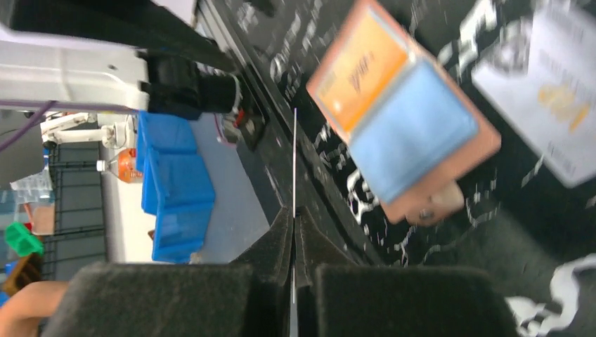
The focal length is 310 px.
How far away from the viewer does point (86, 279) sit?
1.28 inches

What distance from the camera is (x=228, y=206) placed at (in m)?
0.571

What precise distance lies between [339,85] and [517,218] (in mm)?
170

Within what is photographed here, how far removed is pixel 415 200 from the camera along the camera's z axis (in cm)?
23.1

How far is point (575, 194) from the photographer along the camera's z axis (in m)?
0.156

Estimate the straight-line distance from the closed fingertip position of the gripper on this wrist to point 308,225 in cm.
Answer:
3.6

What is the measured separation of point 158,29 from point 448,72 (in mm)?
189

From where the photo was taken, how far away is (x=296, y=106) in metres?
0.366

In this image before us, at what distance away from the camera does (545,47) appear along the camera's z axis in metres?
0.163

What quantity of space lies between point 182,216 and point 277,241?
57.5 centimetres

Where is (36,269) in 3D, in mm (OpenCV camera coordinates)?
(-1589, 598, 1831)

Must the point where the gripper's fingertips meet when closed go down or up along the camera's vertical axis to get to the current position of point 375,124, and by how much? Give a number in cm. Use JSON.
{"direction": "up", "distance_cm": 5.7}

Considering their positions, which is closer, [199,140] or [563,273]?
[563,273]

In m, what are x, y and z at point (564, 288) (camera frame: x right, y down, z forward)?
(0.143, 0.063, 0.162)

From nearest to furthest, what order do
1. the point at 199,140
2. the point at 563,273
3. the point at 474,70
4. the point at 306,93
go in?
the point at 563,273
the point at 474,70
the point at 306,93
the point at 199,140

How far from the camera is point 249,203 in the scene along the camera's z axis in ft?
1.617

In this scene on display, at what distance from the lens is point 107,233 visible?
2148 mm

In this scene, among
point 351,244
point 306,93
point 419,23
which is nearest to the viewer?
point 419,23

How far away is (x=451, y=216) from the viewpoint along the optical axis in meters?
0.213

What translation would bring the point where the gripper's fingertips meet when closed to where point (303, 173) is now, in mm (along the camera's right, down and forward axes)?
(8, -16, 219)

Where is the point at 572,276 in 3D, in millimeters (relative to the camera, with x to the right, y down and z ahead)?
(144, 56, 159)

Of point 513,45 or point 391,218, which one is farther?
point 391,218

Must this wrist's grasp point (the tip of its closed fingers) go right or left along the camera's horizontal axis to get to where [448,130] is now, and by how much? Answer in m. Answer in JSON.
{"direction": "right", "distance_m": 0.100}

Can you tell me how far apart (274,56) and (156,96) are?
0.537 feet

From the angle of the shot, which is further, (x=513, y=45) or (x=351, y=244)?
(x=351, y=244)

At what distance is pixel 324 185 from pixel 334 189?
0.78 inches

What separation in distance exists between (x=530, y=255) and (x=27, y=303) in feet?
3.233
